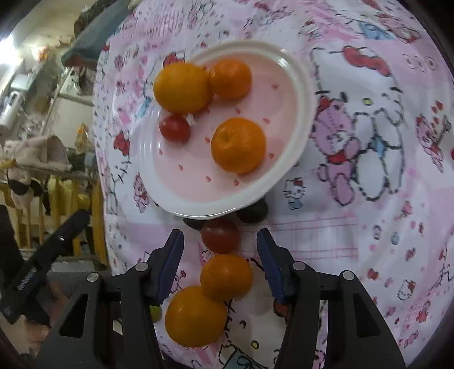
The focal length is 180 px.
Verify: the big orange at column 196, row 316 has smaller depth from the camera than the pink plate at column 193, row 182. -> Yes.
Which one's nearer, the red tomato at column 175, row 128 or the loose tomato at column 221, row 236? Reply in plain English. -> Closer: the loose tomato
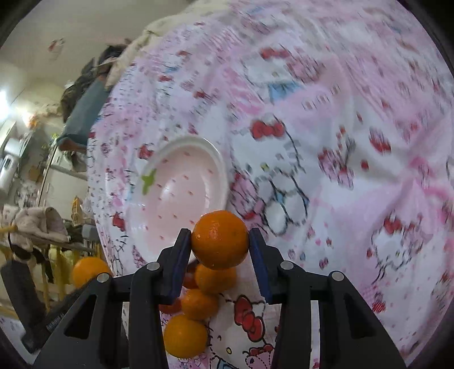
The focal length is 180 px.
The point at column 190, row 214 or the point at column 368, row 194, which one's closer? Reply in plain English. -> The point at column 368, row 194 is closest.
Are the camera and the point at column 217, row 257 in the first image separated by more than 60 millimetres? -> Yes.
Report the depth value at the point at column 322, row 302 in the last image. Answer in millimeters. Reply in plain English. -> About 62 millimetres.
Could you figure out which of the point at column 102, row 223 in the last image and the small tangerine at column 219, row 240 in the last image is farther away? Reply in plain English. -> The point at column 102, row 223 in the last image is the farther one.
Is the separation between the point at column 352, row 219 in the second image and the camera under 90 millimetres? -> No.
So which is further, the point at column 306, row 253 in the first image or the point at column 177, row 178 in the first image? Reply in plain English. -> Looks like the point at column 177, row 178 in the first image.
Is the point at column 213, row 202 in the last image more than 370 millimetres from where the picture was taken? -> No.
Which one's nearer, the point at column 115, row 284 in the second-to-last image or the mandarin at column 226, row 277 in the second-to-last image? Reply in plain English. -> The point at column 115, row 284 in the second-to-last image is in front.
